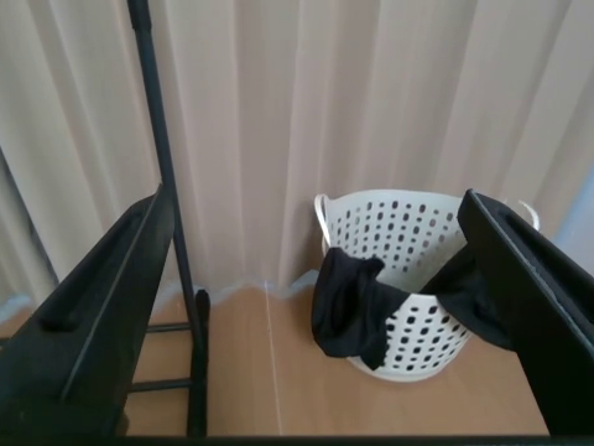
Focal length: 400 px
Query: Tell me the distance from the camera to point 259,304. (in cm)
Result: The depth is 115.3 centimetres.
Query: Point 361,419 and point 262,238: which one is nearer to the camera?
Result: Point 361,419 is in front.
Query: Depth reading at point 531,34? (in cm)
Result: Its depth is about 81.7 centimetres.
Query: What's the z-distance of point 371,78 from the camera? (in cm)
Result: Its depth is about 83.8 centimetres.
